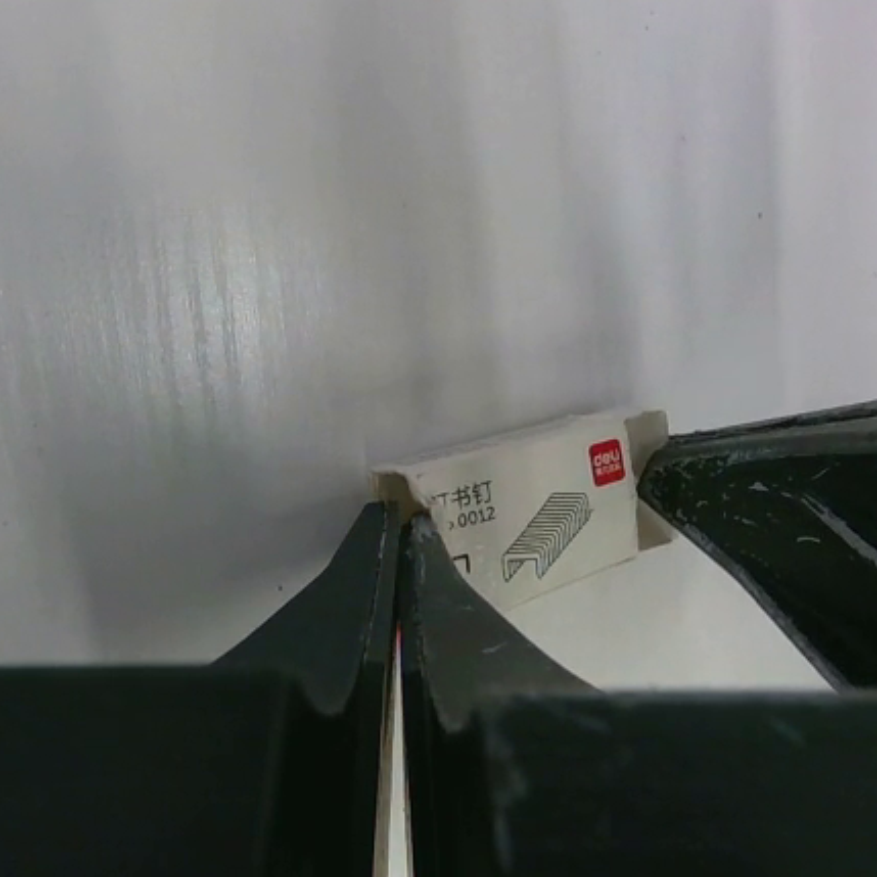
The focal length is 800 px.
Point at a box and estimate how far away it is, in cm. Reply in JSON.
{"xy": [536, 510], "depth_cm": 15.4}
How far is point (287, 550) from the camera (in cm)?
14.3
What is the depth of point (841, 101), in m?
0.226
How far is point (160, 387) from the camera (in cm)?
12.8
